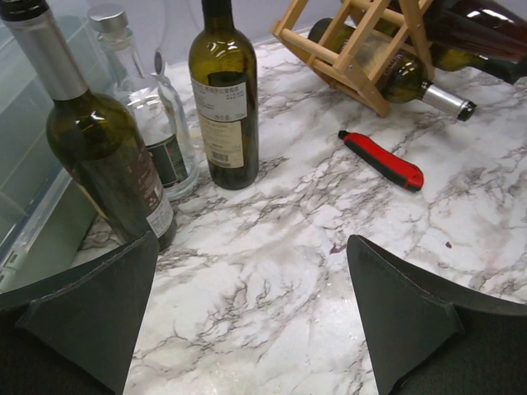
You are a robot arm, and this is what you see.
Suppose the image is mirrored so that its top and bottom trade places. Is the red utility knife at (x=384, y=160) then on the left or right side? right
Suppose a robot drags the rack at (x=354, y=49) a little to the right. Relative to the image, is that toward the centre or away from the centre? away from the centre
